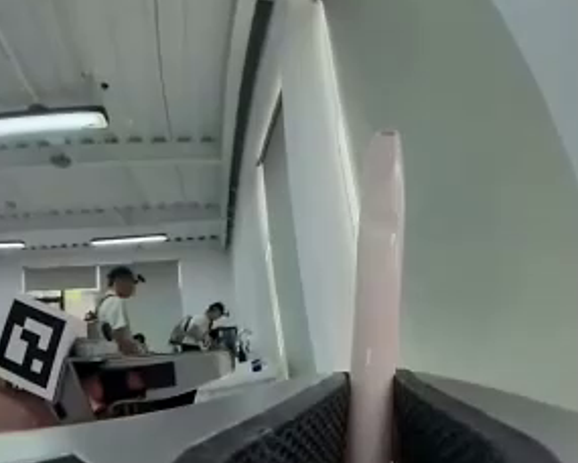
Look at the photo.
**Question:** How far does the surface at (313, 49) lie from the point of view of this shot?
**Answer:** 138 centimetres

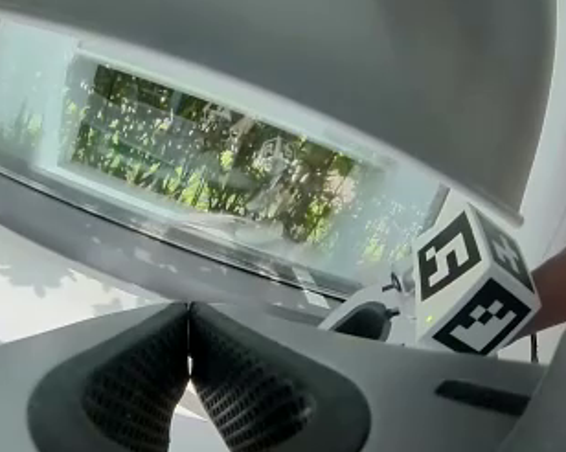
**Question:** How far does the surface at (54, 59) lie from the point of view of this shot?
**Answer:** 39 centimetres

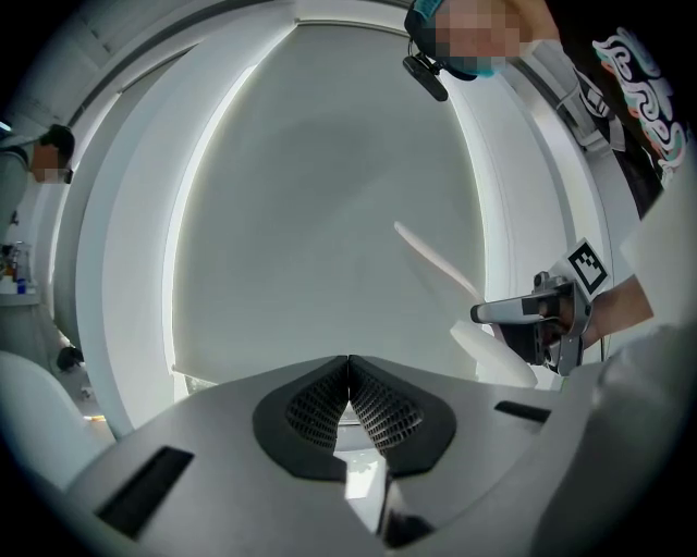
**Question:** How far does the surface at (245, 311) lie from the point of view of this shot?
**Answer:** 29 centimetres

